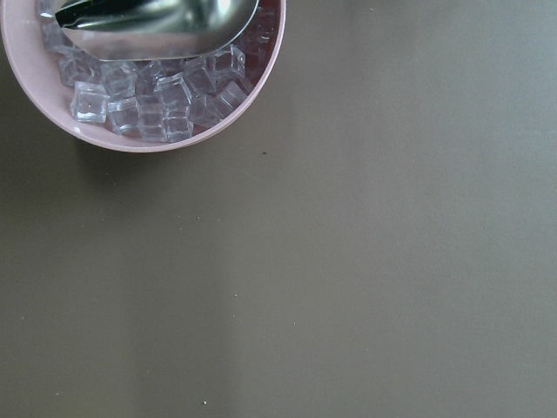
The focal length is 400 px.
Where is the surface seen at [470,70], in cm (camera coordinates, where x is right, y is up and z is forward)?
(17.5, 12.6, 36.8)

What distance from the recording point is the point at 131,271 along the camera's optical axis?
14.64 inches

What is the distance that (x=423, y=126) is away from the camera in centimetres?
36.8

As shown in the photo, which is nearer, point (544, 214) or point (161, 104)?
point (161, 104)

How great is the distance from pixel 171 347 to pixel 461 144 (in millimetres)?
325

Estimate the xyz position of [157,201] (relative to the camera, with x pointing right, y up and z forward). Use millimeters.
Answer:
(-113, 6, 372)

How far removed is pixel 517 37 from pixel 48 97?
0.401 metres

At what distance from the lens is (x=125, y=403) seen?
0.370 meters

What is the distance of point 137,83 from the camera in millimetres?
313

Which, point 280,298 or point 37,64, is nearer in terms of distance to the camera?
point 37,64

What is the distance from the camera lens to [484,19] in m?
0.369

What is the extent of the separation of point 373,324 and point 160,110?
26.2 cm

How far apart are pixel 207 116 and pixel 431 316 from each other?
26.4 centimetres

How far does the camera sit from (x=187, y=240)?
14.62 inches

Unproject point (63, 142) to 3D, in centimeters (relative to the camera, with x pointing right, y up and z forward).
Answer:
(-20.0, 6.1, 37.4)

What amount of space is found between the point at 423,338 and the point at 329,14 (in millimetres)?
309

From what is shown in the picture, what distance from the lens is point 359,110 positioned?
0.369 metres

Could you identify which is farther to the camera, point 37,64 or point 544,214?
point 544,214

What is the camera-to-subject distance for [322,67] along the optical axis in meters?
0.370

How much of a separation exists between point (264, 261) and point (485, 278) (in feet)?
0.663

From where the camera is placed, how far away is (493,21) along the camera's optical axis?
36.8 cm
